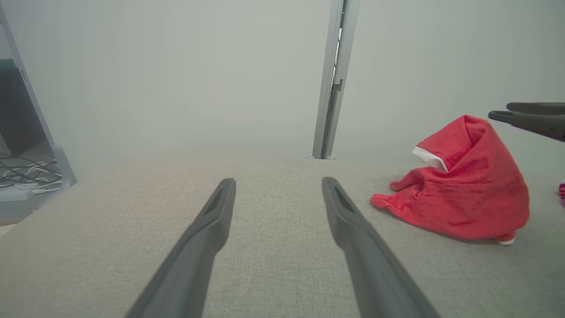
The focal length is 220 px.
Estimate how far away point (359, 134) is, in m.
0.746
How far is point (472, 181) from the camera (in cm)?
25.0
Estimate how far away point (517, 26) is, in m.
0.558
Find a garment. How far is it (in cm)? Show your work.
Location: (459, 189)
Endpoints: (432, 231), (505, 146)
Size in the image = sqrt((505 - 432)**2 + (231 - 146)**2) = 112 px
Physical size ~ 13.4 cm
Distance from the camera = focal length * physical size / size in the image = 220 * 13.4 / 112 = 26.3 cm
